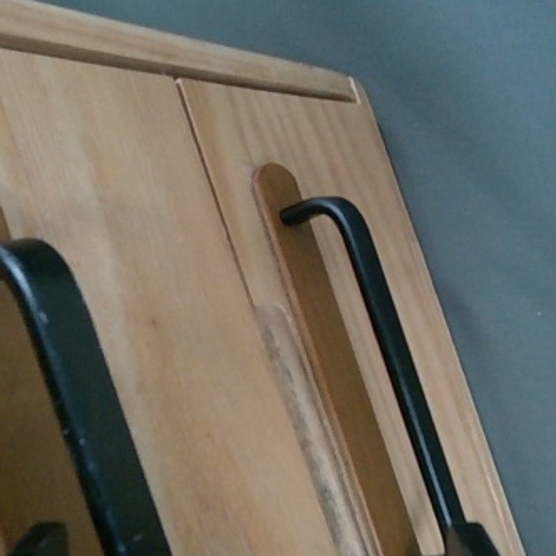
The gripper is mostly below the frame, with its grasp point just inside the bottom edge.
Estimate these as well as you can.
1. Where's the handle at pixel (29, 265) relative to the claw, left or right?
left
2. Estimate how far from the lens the handle at pixel (29, 265) is.
5.3 inches
3. As seen by the hand camera, should the hand move up or down to line up on the handle at pixel (29, 265)?
up
